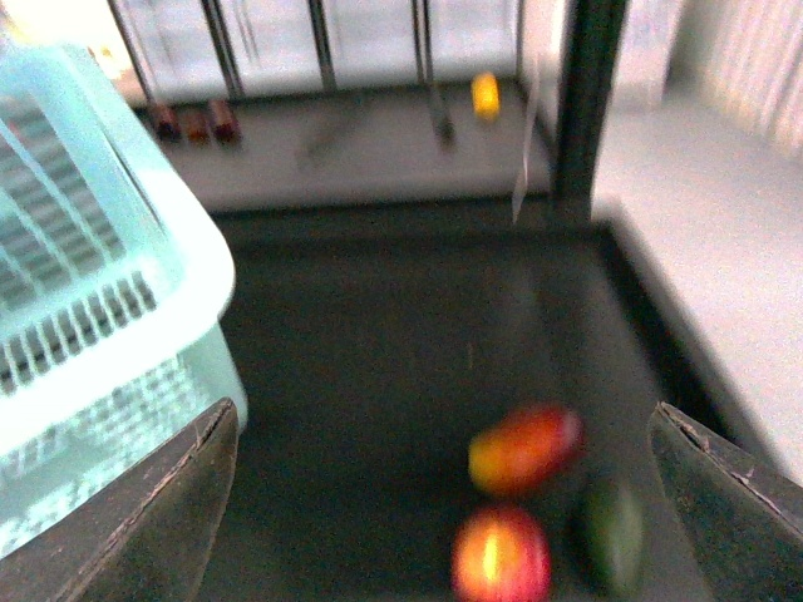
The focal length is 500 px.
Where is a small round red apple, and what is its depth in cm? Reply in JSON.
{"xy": [499, 554], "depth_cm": 38.3}
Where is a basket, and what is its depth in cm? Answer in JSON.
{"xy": [118, 269], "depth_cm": 43.5}
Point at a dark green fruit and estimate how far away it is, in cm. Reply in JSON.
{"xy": [609, 519], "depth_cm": 41.3}
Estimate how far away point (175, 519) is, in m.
0.076
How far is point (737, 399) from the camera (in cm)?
48.5
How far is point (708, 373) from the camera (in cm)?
51.2
